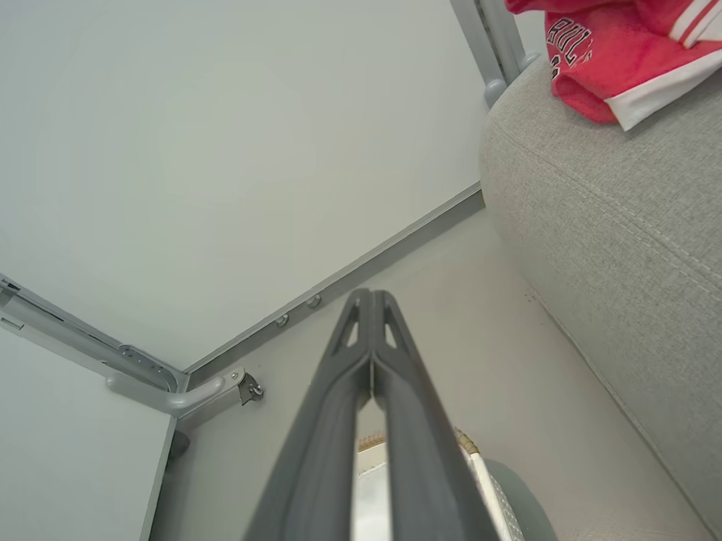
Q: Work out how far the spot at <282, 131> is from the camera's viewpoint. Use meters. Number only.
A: 0.604
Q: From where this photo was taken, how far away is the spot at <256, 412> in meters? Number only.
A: 0.776
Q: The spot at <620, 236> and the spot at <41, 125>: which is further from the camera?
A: spot at <41, 125>
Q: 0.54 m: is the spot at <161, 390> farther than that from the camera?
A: Yes
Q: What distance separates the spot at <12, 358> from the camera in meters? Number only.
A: 0.594
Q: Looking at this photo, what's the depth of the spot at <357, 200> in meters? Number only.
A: 0.698
